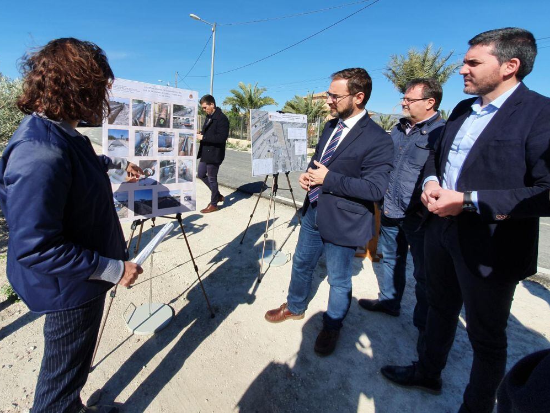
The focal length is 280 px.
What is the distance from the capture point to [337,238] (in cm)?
205

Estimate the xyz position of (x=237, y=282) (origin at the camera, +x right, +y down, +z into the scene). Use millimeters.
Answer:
(-421, 866, 3218)

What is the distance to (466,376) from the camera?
2.08 metres

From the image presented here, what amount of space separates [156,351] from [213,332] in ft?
1.48

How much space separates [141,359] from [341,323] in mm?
1564

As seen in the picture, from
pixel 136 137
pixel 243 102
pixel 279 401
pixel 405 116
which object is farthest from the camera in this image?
pixel 243 102

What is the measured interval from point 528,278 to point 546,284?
7.6 inches

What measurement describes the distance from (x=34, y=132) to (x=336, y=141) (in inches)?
69.9

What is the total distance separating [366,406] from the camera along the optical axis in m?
1.86

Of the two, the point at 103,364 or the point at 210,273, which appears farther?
the point at 210,273

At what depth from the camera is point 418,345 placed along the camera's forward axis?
205 cm

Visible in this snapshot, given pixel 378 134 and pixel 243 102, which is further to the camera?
pixel 243 102

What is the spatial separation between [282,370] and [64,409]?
4.27 feet

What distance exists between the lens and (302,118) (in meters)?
3.72

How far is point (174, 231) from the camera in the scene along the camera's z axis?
454cm

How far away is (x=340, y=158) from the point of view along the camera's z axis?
207cm

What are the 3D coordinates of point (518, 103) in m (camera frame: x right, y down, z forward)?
(1.18, -0.50, 1.34)

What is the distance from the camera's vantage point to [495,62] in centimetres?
140

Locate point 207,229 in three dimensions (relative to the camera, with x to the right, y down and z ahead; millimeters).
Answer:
(-1103, 387, 4696)

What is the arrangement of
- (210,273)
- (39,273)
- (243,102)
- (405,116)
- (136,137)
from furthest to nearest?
(243,102), (210,273), (405,116), (136,137), (39,273)

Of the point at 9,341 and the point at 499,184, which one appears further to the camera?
the point at 9,341

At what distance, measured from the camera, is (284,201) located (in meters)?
6.18

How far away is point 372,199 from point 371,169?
224mm
